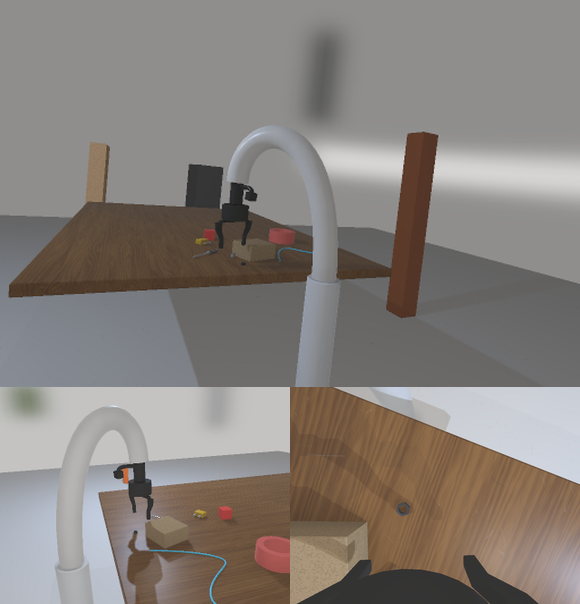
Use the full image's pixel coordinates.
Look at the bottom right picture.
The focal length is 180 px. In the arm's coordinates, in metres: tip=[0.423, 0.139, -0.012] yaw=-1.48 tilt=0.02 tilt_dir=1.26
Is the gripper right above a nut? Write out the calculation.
Nut: at (401, 513)
Spot straight below the gripper: (421, 542)
Gap right in the image ≈ -0.019 m
Gap up in the image ≈ 0.034 m
Image right, in the arm's axes = (cos(yaw), sin(yaw)) = (cos(-1.48), sin(-1.48)) = (0.091, -0.996)
Image up, in the arm's axes = (-sin(yaw), cos(yaw)) = (0.996, 0.091)
Move = gap right × image right + gap up × image up = -0.019 × (0.091, -0.996) + 0.034 × (0.996, 0.091) = (0.032, 0.022) m
Target = tip + move = (0.423, 0.139) + (0.032, 0.022) = (0.455, 0.161) m
Distance to move = √(0.032² + 0.022²) = 0.039 m
Lined up (within 0.02 m)? 0.039 ≥ 0.02, so no
